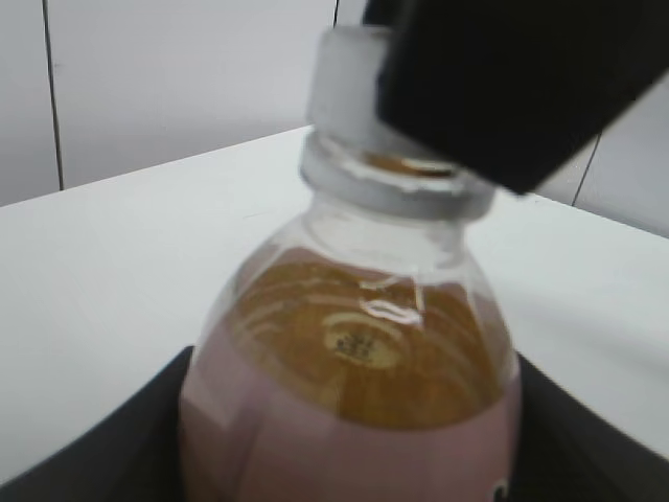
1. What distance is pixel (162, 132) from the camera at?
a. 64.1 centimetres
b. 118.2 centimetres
a. 64.1 centimetres
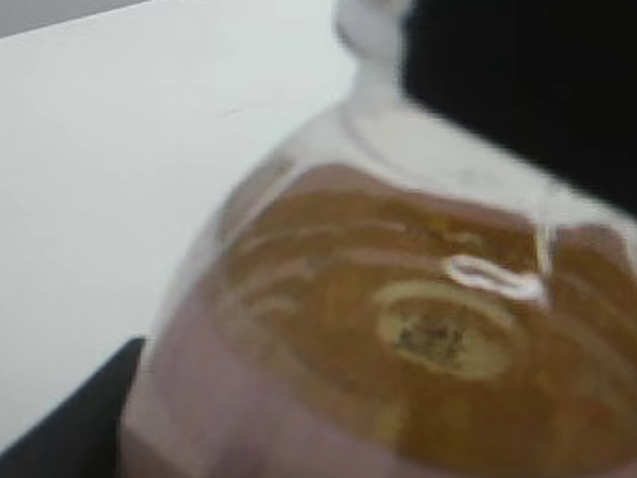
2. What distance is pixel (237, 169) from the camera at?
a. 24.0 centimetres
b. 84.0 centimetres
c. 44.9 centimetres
c. 44.9 centimetres
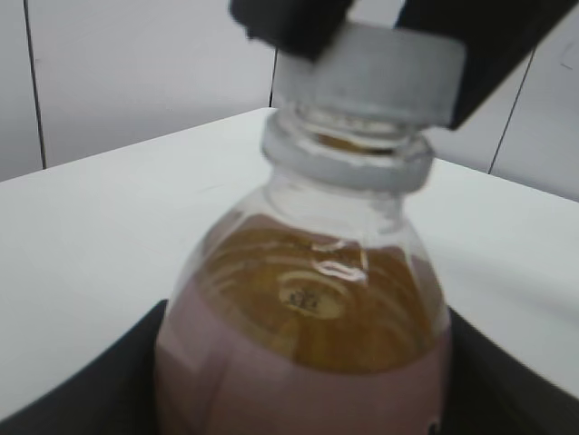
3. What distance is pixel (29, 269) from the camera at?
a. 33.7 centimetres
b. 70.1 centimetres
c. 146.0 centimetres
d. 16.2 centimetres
a. 33.7 centimetres
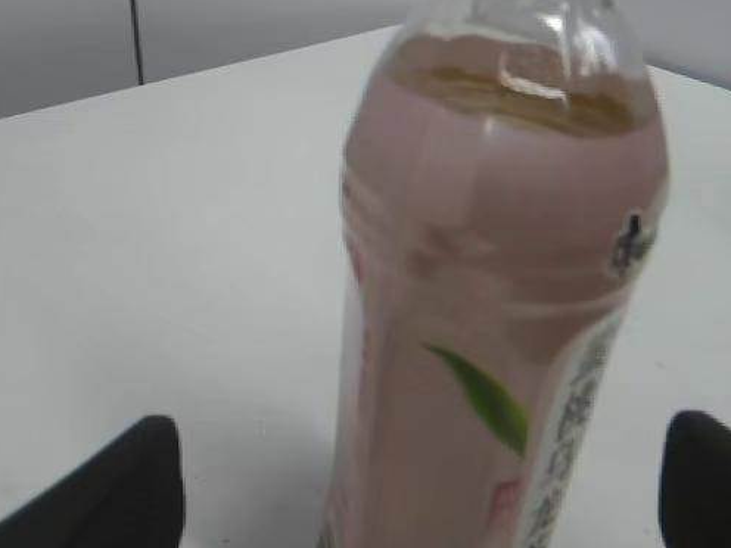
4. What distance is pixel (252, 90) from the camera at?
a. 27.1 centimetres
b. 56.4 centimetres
b. 56.4 centimetres
